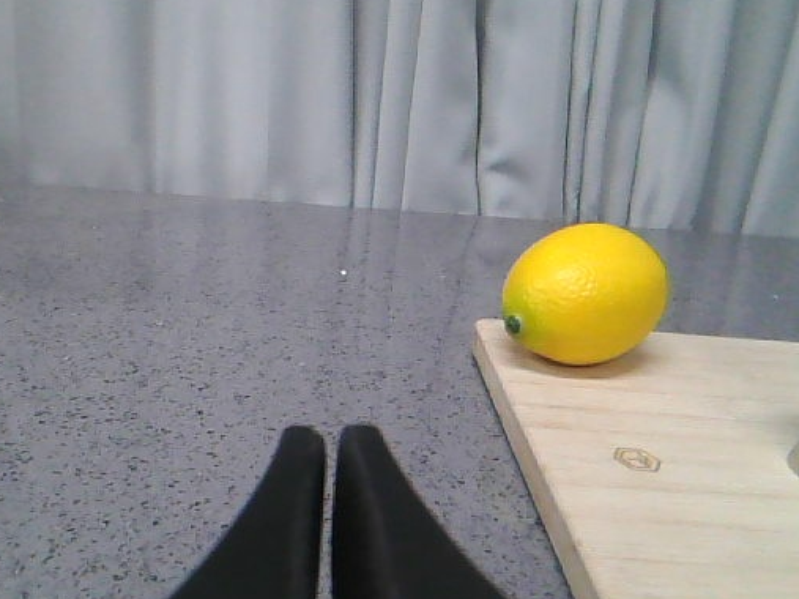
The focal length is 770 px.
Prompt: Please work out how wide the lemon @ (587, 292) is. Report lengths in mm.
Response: Approx. 70 millimetres

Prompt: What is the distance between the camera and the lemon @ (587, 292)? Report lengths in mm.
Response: Approx. 354 millimetres

